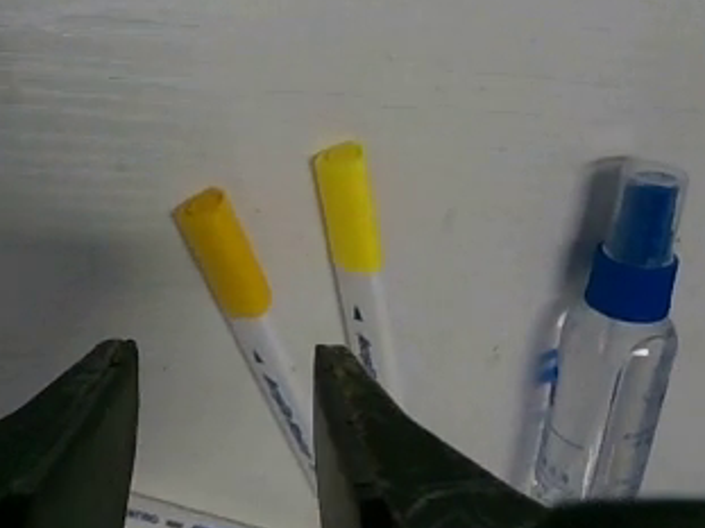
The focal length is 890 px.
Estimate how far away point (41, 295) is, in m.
0.20
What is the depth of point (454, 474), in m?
0.09
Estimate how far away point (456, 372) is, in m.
0.26
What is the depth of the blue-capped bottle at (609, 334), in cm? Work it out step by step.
Real size ~ 3.2 cm
Edge pixels: (562, 324), (677, 349)
Size in the image = sqrt((677 - 562)**2 + (349 - 324)**2) = 118 px
Depth = focal length * real size / size in the image = 890 * 3.2 / 118 = 24.1 cm
